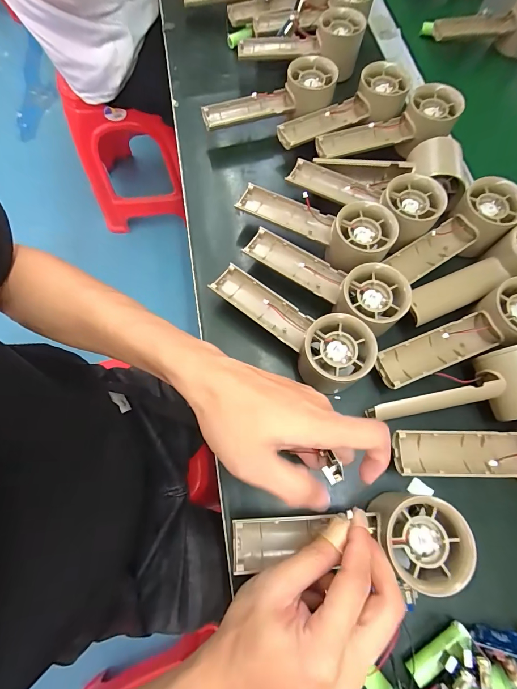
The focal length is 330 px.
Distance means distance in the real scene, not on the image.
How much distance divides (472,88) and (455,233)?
0.431 m

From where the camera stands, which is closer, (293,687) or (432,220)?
(293,687)

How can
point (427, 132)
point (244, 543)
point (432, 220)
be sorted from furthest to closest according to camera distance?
point (427, 132) → point (432, 220) → point (244, 543)

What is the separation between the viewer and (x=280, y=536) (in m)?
0.242

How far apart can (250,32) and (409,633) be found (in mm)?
704

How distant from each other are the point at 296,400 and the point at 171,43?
0.576 meters

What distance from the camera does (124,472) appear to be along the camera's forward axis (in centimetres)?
37.7

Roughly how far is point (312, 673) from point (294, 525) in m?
0.082

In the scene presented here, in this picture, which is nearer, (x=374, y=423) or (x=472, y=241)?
(x=374, y=423)

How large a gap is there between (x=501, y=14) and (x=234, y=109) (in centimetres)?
41.7

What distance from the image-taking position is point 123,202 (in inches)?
45.81

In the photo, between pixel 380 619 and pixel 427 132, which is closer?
pixel 380 619

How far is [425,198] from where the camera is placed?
1.046 feet

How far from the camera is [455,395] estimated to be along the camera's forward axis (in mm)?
271

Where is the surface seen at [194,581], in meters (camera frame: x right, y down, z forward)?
(-0.081, 0.298, 0.416)

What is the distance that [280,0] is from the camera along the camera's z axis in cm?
45.8

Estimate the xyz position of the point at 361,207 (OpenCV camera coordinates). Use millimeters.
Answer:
(98, -130, 312)

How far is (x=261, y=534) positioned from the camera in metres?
0.242

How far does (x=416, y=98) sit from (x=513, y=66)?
31.3cm

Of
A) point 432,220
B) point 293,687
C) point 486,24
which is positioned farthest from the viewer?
point 486,24

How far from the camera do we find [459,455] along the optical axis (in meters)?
0.266

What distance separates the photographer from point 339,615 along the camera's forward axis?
178mm

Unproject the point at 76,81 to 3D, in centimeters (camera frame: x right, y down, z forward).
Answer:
(-43.6, -62.9, 79.1)
